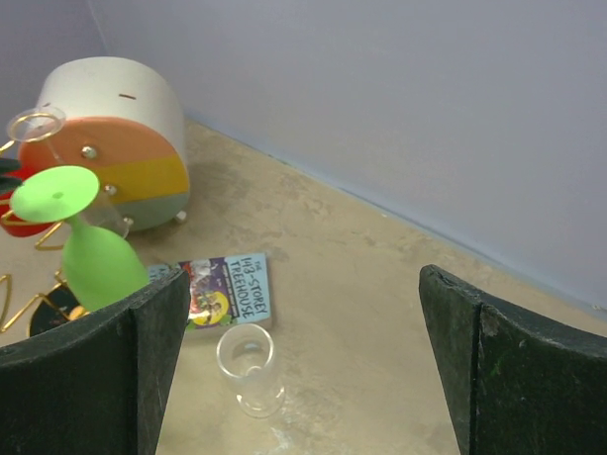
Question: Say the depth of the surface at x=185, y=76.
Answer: 841 mm or so.

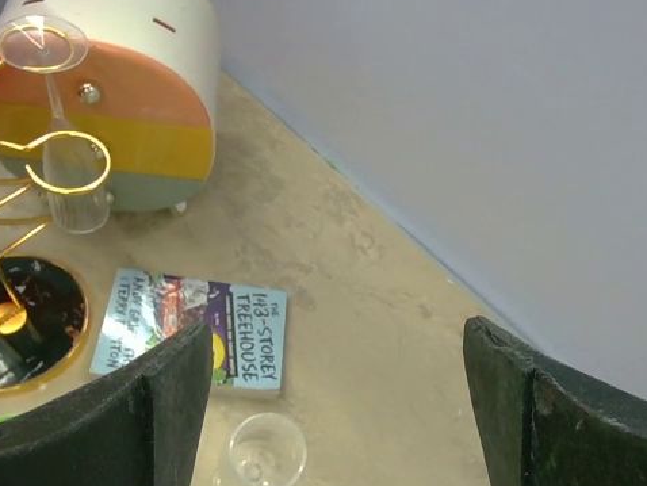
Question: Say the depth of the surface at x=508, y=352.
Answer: 111 mm or so.

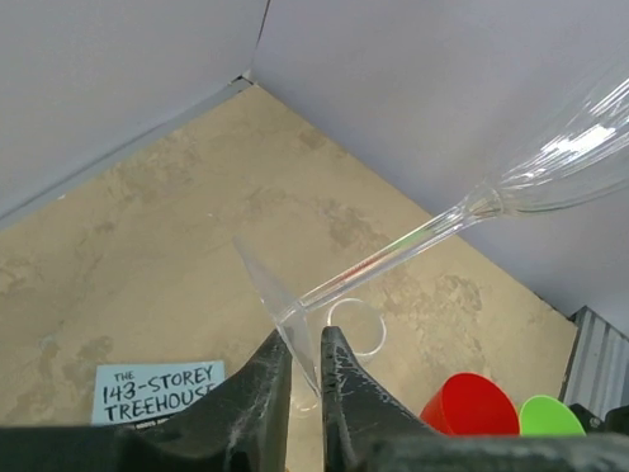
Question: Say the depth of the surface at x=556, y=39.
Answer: 635 mm or so.

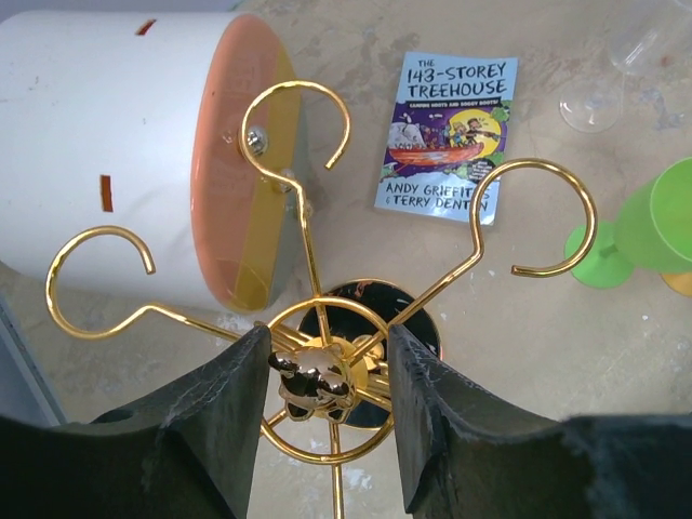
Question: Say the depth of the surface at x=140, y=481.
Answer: 55 mm or so.

